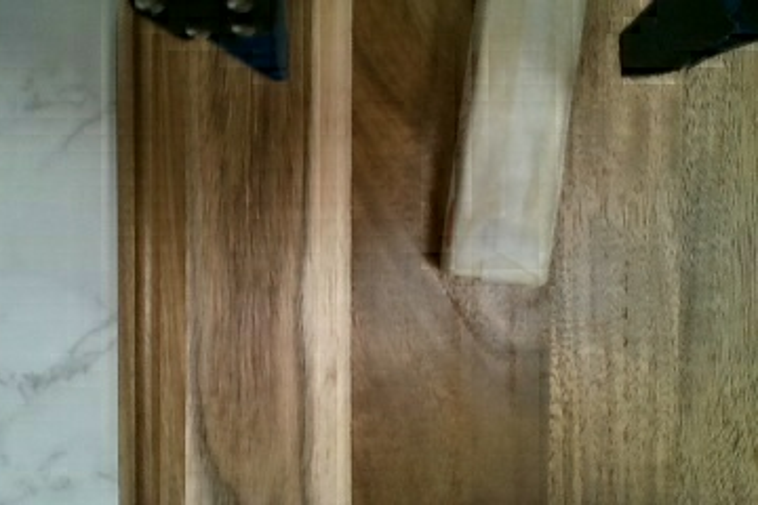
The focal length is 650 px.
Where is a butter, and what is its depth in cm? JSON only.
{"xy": [510, 135], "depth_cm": 21.4}
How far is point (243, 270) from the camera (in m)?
0.250
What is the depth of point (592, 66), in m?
0.235
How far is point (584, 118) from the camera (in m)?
0.237
